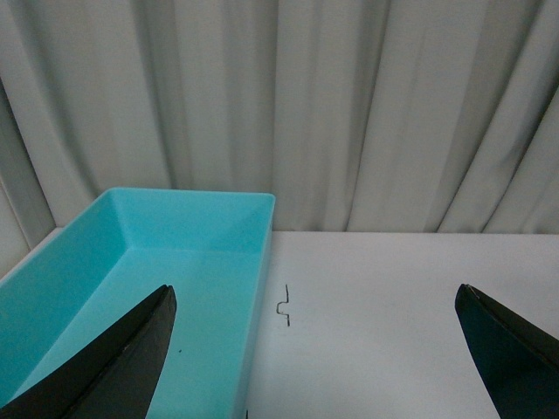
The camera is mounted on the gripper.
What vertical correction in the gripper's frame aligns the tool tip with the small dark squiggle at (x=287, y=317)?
The gripper should go 25.6 centimetres down.
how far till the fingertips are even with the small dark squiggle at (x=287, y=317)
23.2 centimetres from the fingertips.
